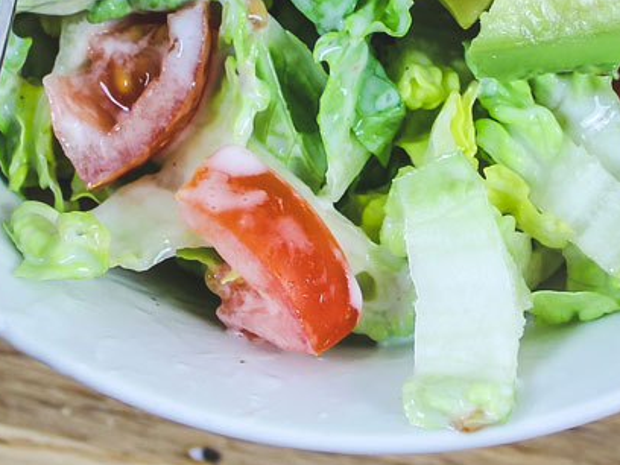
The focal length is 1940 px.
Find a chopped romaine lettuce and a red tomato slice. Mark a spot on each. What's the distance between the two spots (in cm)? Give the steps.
Chopped romaine lettuce: at (596, 205), depth ≈ 29.0 cm
Red tomato slice: at (271, 256), depth ≈ 28.0 cm
Gap across the image ≈ 4.8 cm
Depth gap = 29.0 - 28.0 = 1.0 cm
Straight-line distance = √(gap across the image² + depth gap²) = √(4.8² + 1.0²) = 4.9 cm
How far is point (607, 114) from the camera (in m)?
0.295
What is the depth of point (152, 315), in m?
0.288
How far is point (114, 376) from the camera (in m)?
0.269
